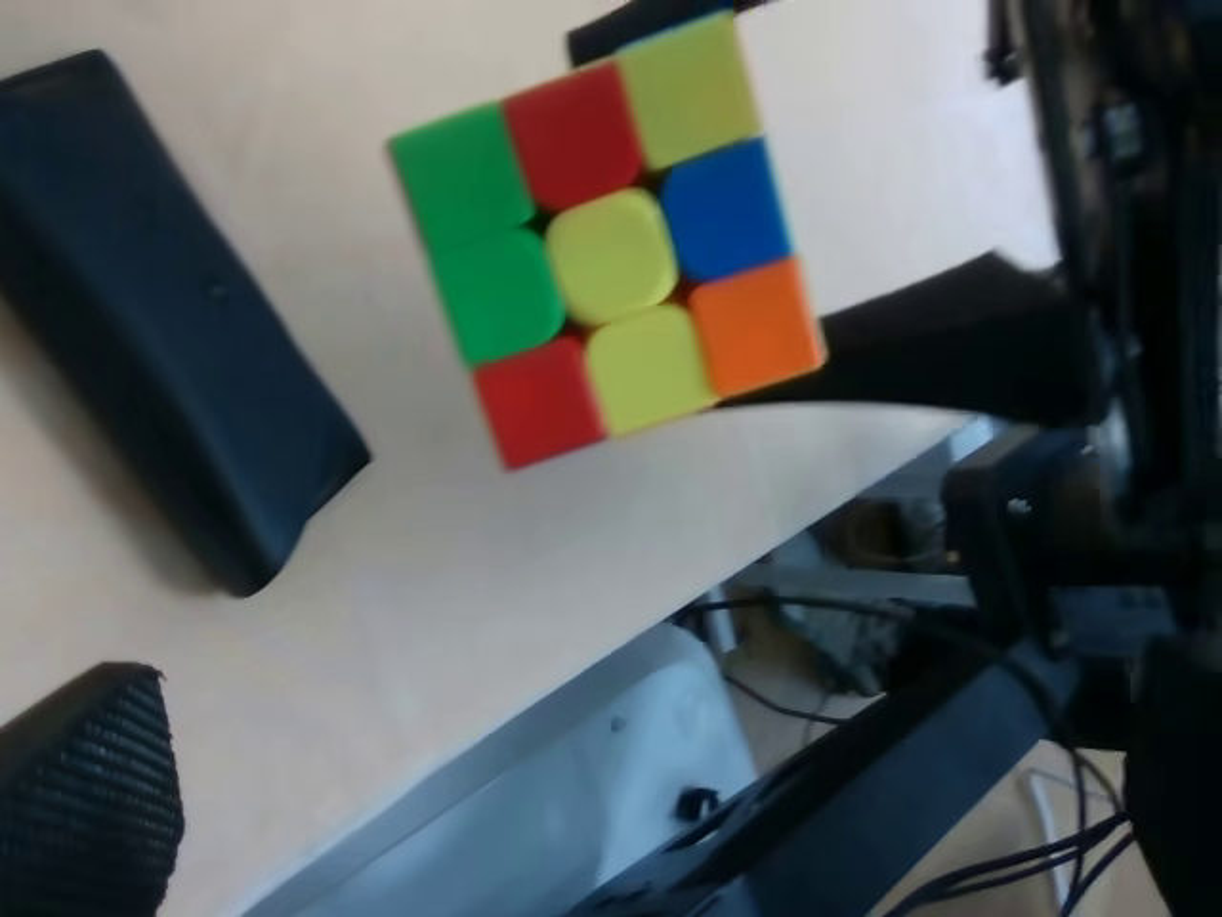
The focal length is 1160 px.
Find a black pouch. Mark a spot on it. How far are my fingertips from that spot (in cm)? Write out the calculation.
Where the fingertips would meet: at (652, 731), depth: about 12.0 cm
Black pouch: at (121, 276), depth: about 36.1 cm
Forward = object depth - fingertip depth = 36.1 - 12.0 = 24.1 cm
Right of the fingertips: about -15.6 cm
Down from the fingertips: about -8.5 cm
Total distance = sqrt(forward^2 + right^2 + down^2) = sqrt(24.1^2 + (-15.6)^2 + (-8.5)^2) = 29.9 cm
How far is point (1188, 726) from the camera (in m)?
0.11
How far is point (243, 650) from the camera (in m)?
0.41
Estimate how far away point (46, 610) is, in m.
0.37
